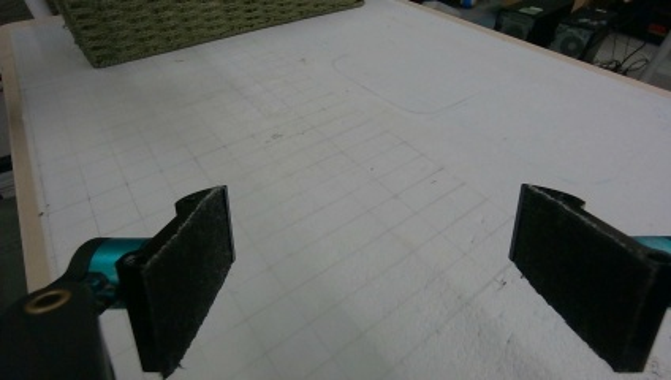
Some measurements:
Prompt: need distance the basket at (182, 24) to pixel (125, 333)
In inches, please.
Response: 13.5 inches

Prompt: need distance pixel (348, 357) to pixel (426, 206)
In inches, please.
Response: 4.3 inches

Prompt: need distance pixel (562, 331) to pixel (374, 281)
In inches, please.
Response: 3.7 inches

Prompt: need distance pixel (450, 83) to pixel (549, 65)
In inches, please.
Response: 5.1 inches

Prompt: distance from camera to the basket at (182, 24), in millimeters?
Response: 383 millimeters

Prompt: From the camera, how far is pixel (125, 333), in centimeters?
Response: 16.3 centimeters

